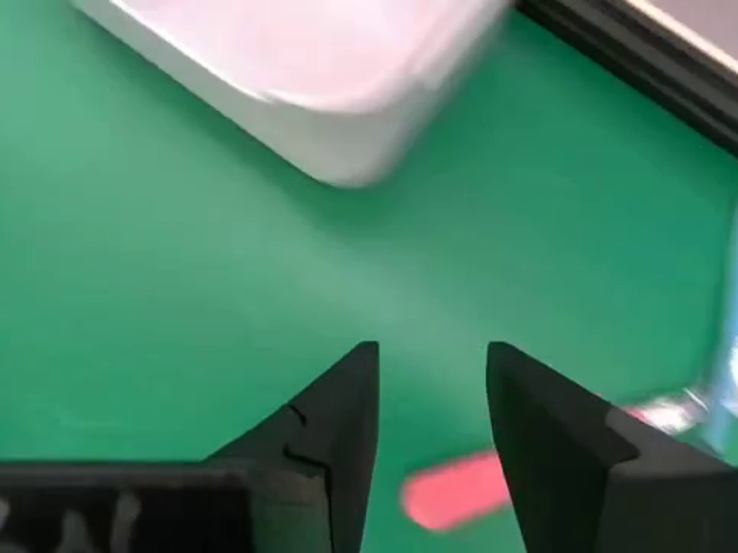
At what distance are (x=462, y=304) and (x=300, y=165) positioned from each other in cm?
8.7

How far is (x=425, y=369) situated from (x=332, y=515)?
0.140 m

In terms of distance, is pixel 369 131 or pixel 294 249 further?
pixel 294 249

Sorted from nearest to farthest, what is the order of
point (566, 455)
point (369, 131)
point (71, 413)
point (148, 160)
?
point (566, 455), point (369, 131), point (71, 413), point (148, 160)

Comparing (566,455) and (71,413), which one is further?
(71,413)

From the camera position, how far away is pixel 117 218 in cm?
21.6

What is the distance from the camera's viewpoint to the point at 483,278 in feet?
0.681

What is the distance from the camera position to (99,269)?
0.211 metres

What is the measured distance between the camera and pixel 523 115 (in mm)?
223

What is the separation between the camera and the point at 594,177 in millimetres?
216

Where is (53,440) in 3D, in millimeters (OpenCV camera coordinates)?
(-123, 64, 197)

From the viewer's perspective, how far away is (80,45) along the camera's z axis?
0.234m

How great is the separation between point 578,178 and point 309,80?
0.127 meters

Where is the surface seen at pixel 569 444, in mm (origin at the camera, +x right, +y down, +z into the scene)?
(27, 23, 67)

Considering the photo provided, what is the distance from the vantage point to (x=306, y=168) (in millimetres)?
205

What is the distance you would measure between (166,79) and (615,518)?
0.797ft

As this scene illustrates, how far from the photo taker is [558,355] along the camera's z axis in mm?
200
